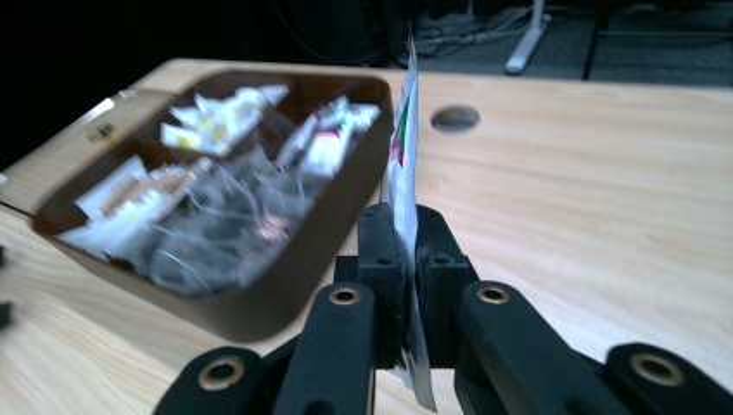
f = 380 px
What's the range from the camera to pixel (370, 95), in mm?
About 369 millimetres.

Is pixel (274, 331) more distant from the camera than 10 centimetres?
Yep.

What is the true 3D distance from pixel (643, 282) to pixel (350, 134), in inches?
About 9.2 inches.

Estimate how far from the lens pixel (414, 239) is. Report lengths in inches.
About 3.5 inches.

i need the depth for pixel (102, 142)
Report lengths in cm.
About 46.8 centimetres.

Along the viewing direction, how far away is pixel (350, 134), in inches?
About 12.5 inches.

